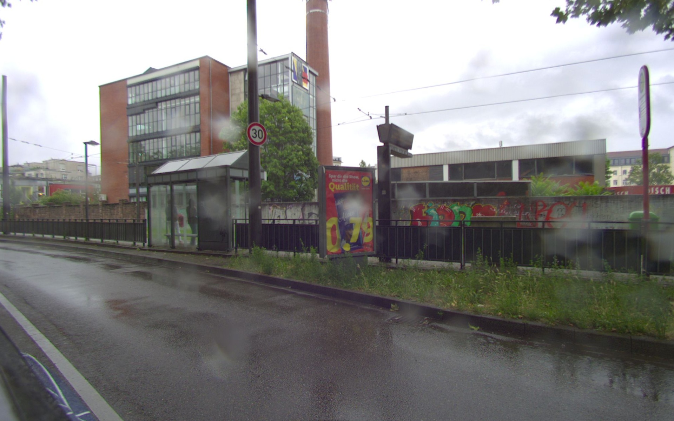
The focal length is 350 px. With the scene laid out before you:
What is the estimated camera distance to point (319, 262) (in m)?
6.92

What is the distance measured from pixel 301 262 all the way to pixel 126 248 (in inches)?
364

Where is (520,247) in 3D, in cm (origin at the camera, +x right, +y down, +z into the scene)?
(358, 70, 666)

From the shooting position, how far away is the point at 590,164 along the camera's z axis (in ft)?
70.6

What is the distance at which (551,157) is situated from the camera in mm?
20395

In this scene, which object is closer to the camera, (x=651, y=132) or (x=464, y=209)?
(x=651, y=132)

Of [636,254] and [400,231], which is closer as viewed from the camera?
[636,254]

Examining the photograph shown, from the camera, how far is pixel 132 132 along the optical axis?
43324 mm

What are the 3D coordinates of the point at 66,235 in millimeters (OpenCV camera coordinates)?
(-12993, 1237, 17188)

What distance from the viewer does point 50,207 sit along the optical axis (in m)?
39.5

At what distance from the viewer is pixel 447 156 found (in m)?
22.9

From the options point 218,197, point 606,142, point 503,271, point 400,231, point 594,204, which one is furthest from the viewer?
point 606,142

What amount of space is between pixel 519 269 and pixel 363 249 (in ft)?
9.73

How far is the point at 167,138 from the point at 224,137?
11523mm

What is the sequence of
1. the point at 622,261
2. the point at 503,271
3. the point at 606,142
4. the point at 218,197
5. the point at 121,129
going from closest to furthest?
the point at 622,261 < the point at 503,271 < the point at 218,197 < the point at 606,142 < the point at 121,129

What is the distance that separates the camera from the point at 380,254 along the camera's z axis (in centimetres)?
797

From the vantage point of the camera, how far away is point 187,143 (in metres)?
40.1

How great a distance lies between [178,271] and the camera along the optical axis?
32.3 ft

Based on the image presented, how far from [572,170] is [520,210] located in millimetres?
11008

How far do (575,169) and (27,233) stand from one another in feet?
112

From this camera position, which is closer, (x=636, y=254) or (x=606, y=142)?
(x=636, y=254)

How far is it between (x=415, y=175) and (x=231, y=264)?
57.6ft

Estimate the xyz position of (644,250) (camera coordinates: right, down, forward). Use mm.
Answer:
(5160, 665, 5779)
